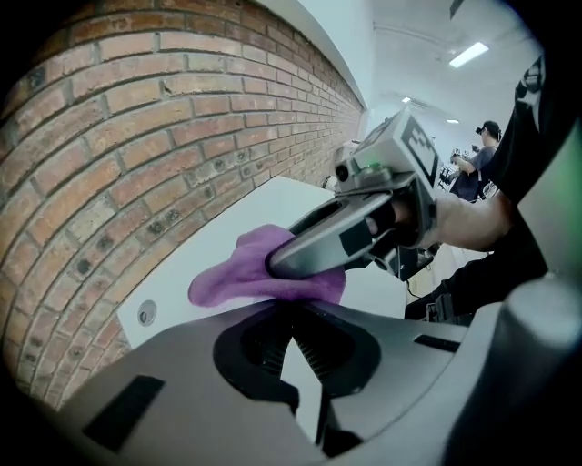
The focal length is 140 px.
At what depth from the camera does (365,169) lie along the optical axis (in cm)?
12.5

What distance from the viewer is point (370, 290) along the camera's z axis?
0.954ft

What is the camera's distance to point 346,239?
106 mm

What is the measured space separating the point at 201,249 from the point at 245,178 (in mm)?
302

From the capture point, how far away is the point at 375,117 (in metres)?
2.818

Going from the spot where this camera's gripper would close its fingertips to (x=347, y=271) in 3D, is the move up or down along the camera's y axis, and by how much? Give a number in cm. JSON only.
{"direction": "down", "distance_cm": 4.7}

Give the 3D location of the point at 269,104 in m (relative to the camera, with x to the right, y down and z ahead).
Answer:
(-0.077, -0.494, 0.417)

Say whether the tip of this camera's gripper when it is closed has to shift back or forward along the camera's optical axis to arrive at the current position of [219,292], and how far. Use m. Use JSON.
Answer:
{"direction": "back", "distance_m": 0.020}

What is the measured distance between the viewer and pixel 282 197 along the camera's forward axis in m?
0.534

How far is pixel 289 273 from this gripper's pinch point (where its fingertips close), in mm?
20

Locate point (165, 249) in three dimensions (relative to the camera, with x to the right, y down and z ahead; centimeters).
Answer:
(-34.6, 5.0, 30.9)

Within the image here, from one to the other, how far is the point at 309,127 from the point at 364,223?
0.948m

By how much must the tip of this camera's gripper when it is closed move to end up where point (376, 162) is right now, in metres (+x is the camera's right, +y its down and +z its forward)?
(0.078, -0.123, 0.006)

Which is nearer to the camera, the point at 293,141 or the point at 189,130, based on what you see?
the point at 189,130

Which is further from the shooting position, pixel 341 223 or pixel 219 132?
pixel 219 132

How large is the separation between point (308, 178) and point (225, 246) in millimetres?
940

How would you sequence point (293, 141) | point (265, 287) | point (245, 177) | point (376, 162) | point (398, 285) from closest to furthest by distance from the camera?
1. point (265, 287)
2. point (376, 162)
3. point (398, 285)
4. point (245, 177)
5. point (293, 141)

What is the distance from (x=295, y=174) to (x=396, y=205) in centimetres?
81.6

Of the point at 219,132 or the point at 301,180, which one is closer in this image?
the point at 219,132

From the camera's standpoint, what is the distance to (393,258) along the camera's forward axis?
12.6 centimetres

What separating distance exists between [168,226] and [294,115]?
0.726m

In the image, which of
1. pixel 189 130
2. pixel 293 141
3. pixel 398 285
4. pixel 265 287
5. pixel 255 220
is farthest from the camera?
pixel 293 141

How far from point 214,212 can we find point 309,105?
0.816 m

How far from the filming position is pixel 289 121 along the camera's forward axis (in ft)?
1.874

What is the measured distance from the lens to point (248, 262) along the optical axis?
11.5cm

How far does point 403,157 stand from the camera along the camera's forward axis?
0.302 ft

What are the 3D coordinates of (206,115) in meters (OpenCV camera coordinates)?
(-0.215, -0.305, 0.262)
